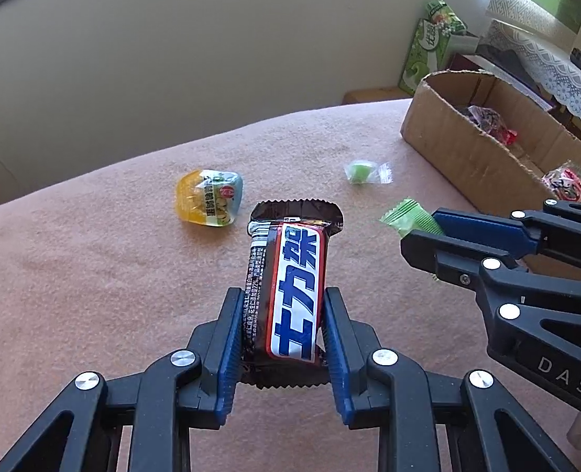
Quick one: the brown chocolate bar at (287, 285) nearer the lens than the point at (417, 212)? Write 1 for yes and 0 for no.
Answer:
1
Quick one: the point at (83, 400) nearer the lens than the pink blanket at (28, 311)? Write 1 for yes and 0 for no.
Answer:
1
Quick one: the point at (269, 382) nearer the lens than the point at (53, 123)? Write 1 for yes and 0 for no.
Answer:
1
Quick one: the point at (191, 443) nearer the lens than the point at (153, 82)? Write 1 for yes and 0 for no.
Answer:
1
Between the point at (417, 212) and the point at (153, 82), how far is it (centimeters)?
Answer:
approx. 57.6 centimetres
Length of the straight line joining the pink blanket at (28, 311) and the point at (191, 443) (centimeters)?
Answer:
approx. 12.2 centimetres
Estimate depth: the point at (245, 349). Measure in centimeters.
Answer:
approx. 10.6 centimetres
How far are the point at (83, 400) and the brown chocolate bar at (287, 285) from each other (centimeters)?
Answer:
approx. 7.6 centimetres
